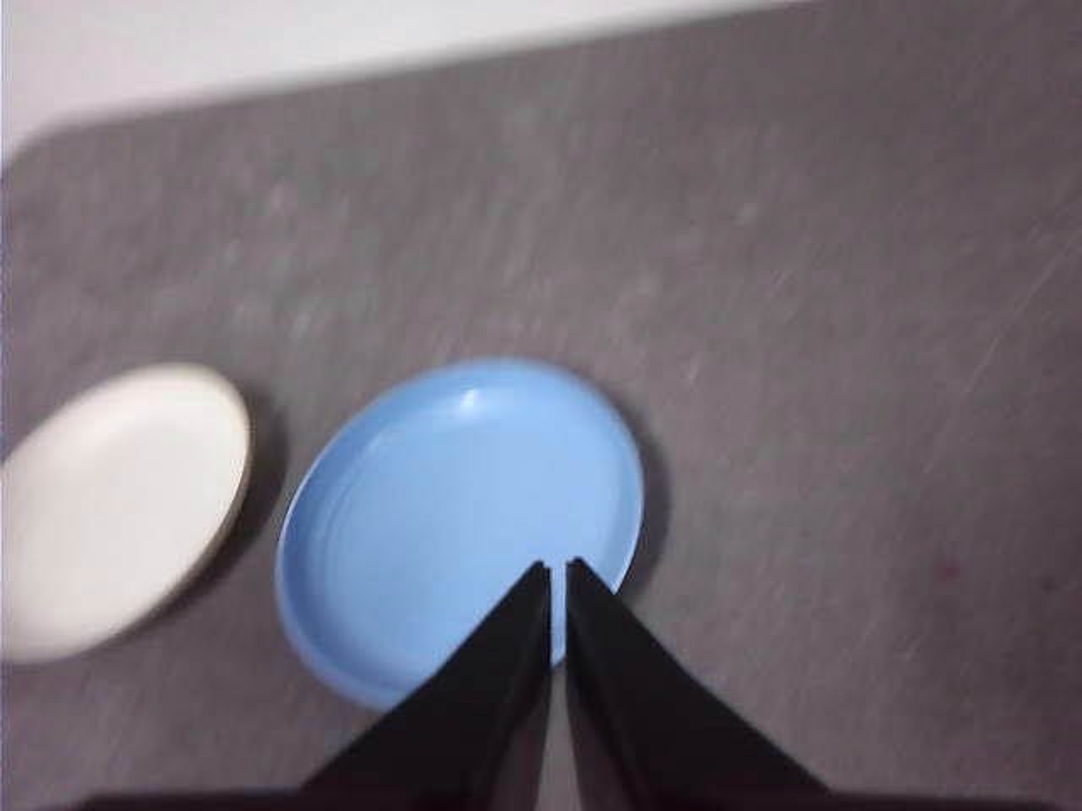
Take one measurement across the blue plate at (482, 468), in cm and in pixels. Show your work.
Physical size ≈ 19.9 cm
Edge pixels: (277, 575), (641, 476)
Apparent size = √((641 - 277)² + (575 - 476)²) = 377 px
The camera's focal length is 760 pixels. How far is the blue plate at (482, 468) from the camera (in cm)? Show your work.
Depth = focal length × physical size / apparent size = 760 × 19.9 / 377 = 40.1 cm
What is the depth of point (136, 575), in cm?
45.5
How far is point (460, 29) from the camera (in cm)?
72.3
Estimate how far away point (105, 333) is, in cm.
62.3
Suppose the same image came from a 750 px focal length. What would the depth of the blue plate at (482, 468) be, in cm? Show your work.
Depth = focal length × physical size / apparent size = 750 × 19.9 / 377 = 39.6 cm
